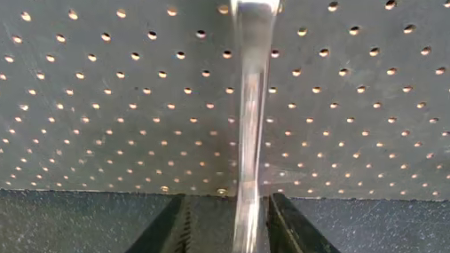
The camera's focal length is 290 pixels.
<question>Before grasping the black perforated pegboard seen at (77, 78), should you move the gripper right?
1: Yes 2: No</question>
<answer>2</answer>
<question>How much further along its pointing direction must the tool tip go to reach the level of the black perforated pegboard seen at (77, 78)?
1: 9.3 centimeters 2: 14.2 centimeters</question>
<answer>1</answer>
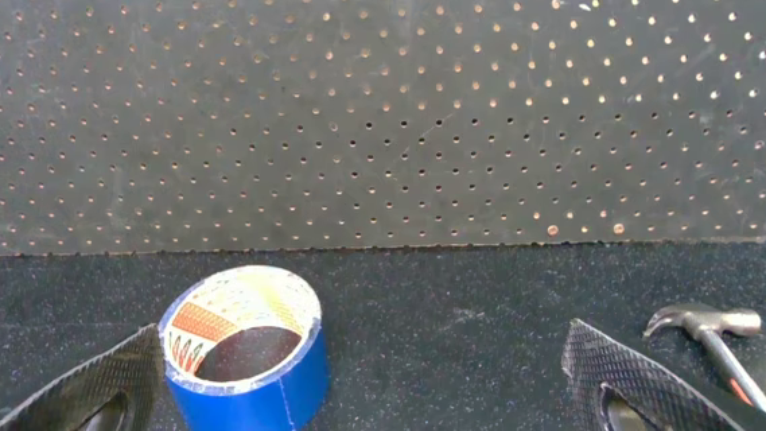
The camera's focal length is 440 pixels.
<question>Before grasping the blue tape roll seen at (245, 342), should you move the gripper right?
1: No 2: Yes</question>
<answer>1</answer>
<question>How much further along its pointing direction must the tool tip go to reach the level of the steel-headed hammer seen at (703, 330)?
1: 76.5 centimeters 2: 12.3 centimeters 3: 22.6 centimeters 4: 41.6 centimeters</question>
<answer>2</answer>
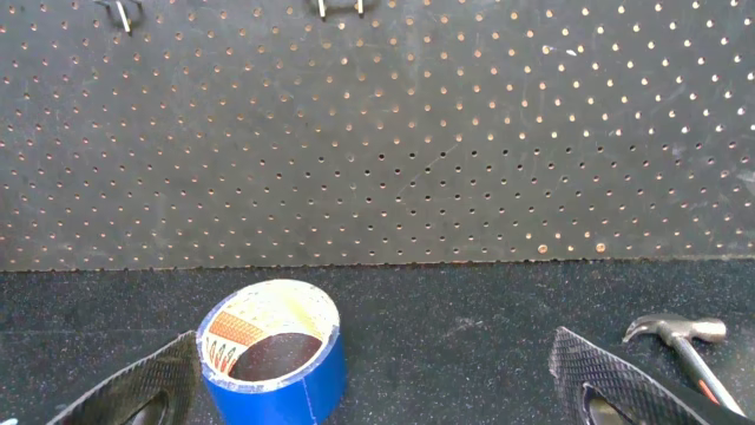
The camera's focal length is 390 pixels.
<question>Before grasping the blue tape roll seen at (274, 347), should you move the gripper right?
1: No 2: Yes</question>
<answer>1</answer>
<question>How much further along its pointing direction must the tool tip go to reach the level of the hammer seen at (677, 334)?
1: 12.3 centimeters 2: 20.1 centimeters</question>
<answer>1</answer>
